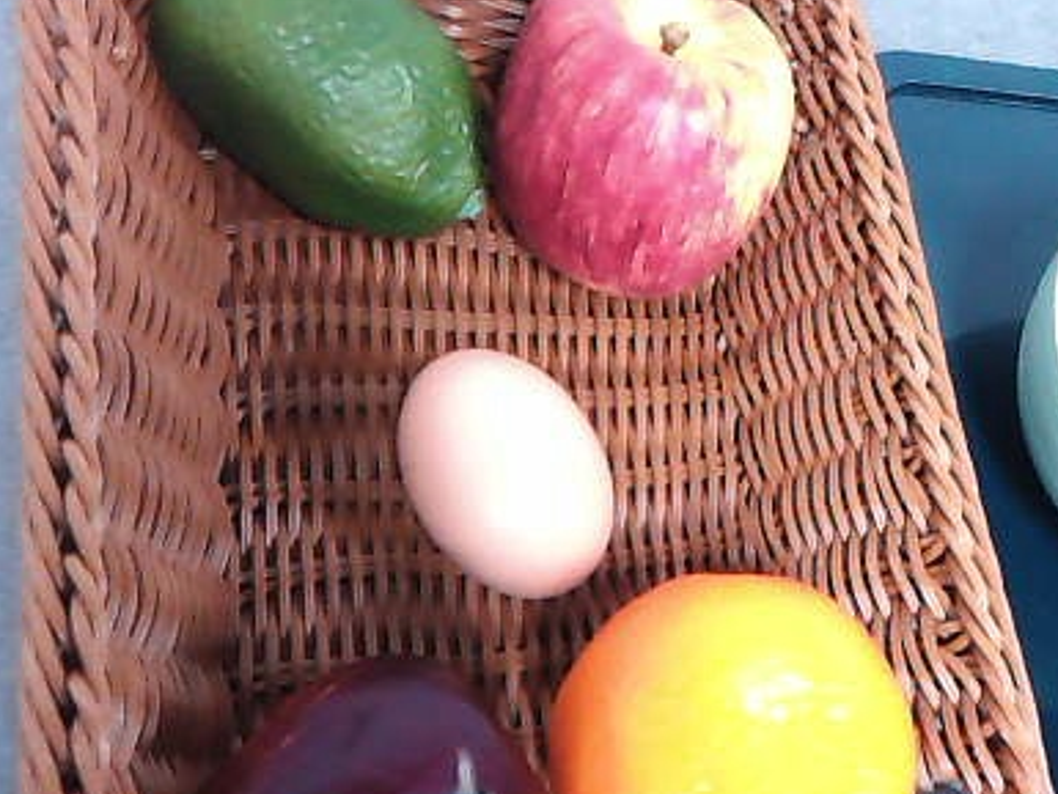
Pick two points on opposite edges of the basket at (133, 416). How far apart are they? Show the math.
Real size ≈ 20.2 cm
Edges: (25, 478), (931, 287)
Size in pixels = sqrt((931 - 25)^2 + (478 - 287)^2) = 926 px
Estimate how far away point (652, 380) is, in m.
0.336
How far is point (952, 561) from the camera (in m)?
0.288
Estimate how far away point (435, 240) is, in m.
0.326
